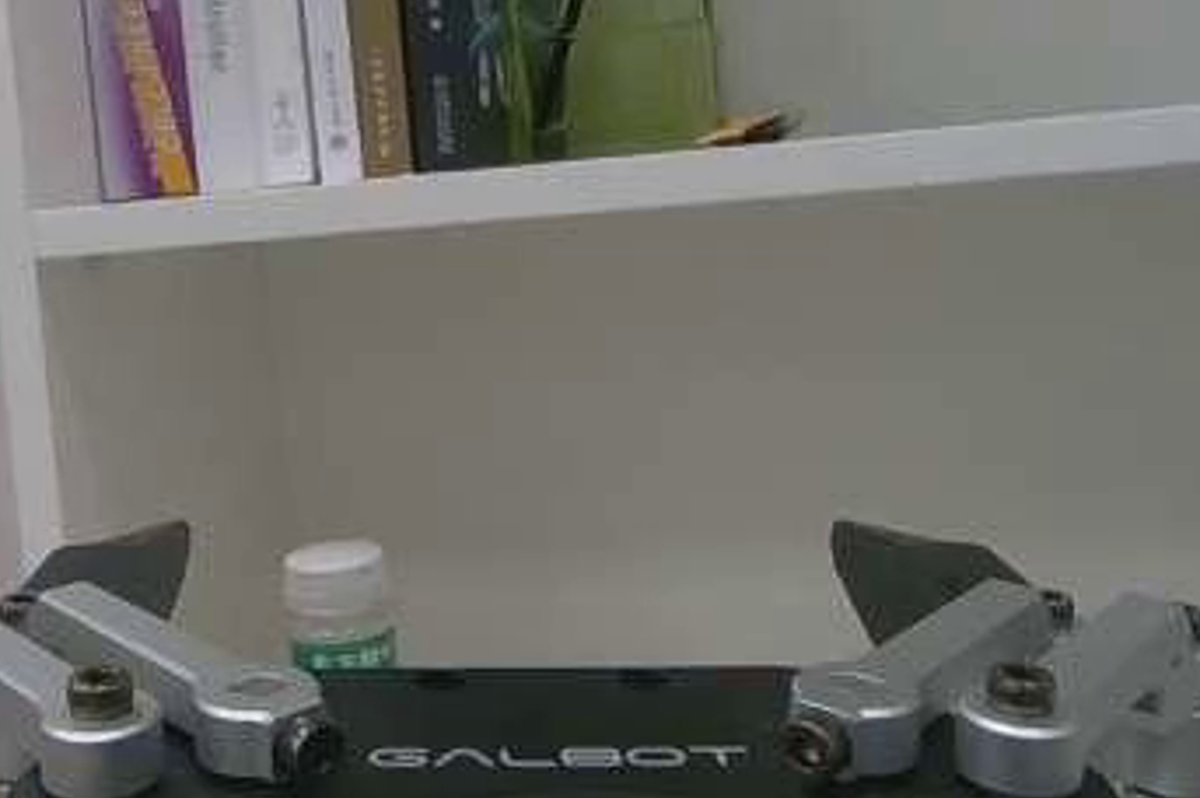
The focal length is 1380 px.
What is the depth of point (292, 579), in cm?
52.1
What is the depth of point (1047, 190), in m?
0.658
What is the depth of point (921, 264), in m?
0.673
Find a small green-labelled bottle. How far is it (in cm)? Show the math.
Position in the image: (613, 36)
Opposite edges: (507, 23), (713, 10)
Size in pixels = √((713 - 507)² + (23 - 10)²) = 206 px
Actual size ≈ 8.6 cm
Depth = focal length · actual size / size in pixels = 1380 · 8.6 / 206 = 57.6 cm
